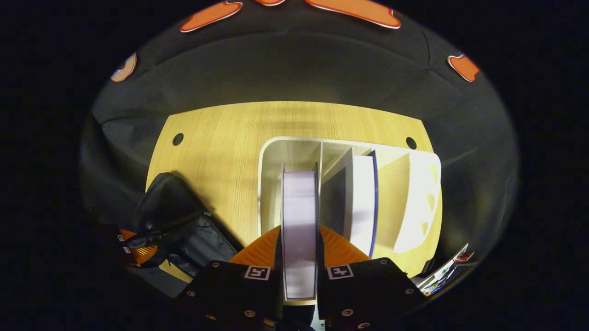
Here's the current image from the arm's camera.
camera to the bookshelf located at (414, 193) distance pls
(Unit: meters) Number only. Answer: 0.198
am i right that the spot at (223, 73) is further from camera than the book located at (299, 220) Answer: Yep.
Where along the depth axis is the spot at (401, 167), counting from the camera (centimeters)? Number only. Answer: 22.8
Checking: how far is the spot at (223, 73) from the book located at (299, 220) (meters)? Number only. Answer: 0.390
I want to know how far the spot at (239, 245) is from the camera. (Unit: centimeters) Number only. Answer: 30.7
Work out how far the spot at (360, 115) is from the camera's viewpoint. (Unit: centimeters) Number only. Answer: 42.7
